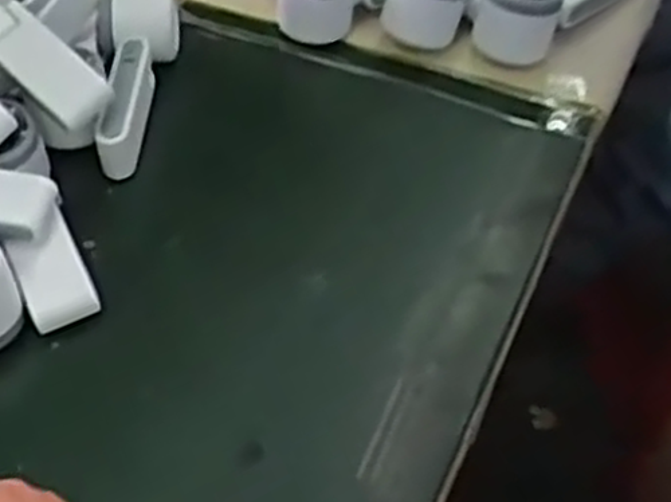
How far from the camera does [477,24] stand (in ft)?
2.392

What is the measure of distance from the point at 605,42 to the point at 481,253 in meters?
0.247

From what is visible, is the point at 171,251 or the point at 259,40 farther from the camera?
the point at 259,40

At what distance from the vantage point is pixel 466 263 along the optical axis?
0.620m

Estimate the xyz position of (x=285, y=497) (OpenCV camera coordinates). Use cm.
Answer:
(-2.7, 13.3, 53.2)

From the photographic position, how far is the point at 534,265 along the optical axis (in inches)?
24.42

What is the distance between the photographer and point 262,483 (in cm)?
53.8

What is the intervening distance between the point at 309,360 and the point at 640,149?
529 mm

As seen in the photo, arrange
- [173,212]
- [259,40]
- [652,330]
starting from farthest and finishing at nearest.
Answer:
1. [652,330]
2. [259,40]
3. [173,212]

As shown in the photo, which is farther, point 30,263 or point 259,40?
point 259,40

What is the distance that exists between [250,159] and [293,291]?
0.174 m

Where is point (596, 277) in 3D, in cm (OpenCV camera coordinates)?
(30.5, 3.1, 116.4)

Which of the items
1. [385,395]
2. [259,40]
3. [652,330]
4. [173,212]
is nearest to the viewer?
[385,395]

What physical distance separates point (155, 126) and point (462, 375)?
0.989 feet

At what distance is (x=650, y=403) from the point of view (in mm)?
1266

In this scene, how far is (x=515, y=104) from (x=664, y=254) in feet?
1.383

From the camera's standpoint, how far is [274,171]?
2.306 ft

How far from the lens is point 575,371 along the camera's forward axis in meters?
1.284

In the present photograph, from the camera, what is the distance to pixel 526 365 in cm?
132.1

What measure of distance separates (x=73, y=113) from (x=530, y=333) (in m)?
0.824

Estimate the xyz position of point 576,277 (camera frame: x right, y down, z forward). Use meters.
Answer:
(0.287, 0.031, 1.184)

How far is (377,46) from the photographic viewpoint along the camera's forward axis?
2.529 feet

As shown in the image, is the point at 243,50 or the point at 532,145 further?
the point at 243,50
